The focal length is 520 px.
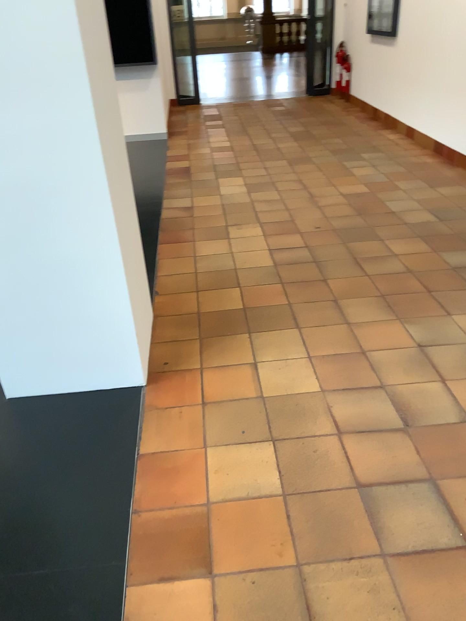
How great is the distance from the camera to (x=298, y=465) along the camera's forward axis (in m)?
1.82

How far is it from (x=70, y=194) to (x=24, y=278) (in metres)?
0.38

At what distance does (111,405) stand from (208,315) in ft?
2.61

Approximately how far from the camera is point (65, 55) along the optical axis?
5.21 feet

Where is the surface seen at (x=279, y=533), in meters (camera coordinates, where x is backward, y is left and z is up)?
(-1.58, -0.14, -0.71)

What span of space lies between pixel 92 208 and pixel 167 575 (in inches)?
47.9

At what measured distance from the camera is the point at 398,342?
2439 mm

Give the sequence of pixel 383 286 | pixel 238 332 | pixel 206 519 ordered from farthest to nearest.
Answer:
pixel 383 286 > pixel 238 332 > pixel 206 519

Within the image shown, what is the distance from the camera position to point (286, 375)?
2.27m

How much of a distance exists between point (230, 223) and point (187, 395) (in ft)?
6.56

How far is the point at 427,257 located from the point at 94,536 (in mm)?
2540

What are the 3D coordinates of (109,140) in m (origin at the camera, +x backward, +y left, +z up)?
(-2.25, 0.54, 0.71)

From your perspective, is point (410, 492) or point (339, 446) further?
point (339, 446)

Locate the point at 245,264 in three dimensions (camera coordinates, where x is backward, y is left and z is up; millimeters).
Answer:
(-3285, -84, 251)

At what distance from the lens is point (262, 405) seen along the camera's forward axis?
211 cm

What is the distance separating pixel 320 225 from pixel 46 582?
2.94 metres

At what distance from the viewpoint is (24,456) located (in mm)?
1936

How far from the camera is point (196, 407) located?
2125mm

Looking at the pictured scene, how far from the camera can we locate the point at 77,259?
74.9 inches

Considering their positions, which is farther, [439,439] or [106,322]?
[106,322]

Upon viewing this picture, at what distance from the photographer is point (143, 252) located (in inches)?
137

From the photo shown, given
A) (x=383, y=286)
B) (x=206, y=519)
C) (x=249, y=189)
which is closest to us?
(x=206, y=519)

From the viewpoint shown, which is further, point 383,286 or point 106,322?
point 383,286
